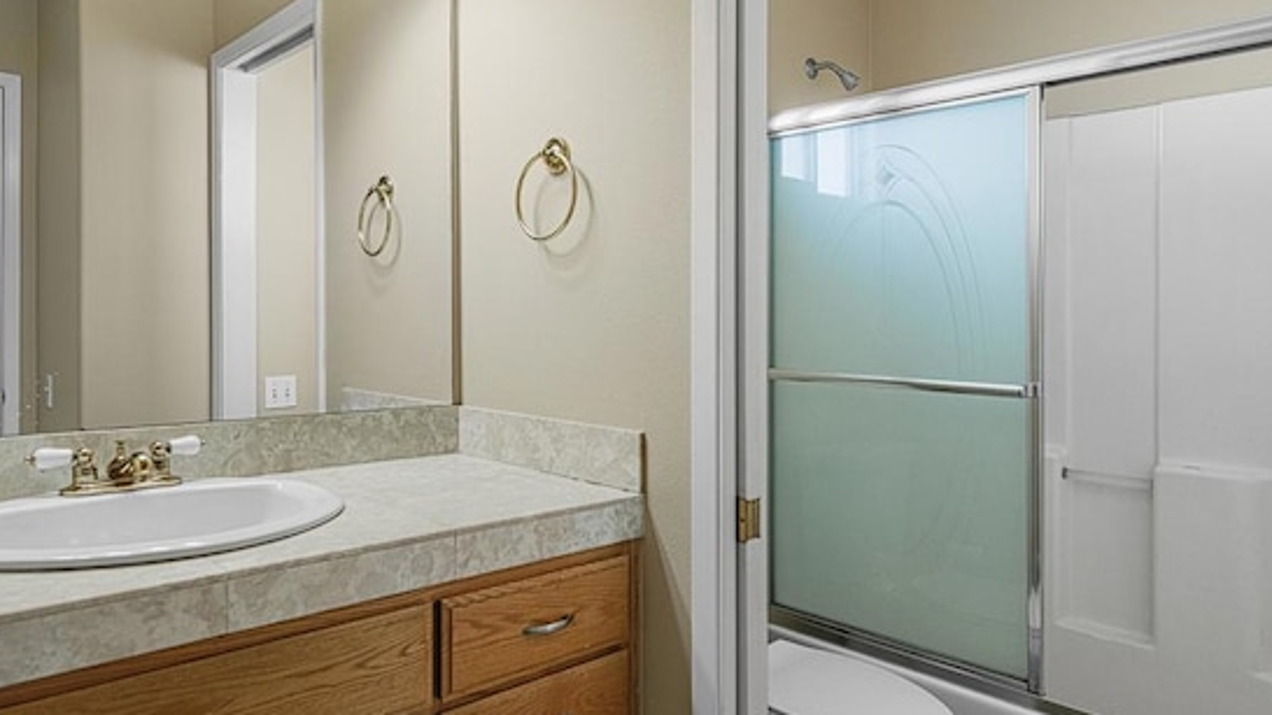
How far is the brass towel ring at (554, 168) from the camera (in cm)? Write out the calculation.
Endpoints: (548, 138), (547, 243)
Actual size ≈ 20.3 cm
Size in the image = √((548 - 547)² + (243 - 138)²) = 105 px
Focal length ≈ 920 px
Distance from the camera = focal length × actual size / size in the image = 920 × 20.3 / 105 = 177.9 cm
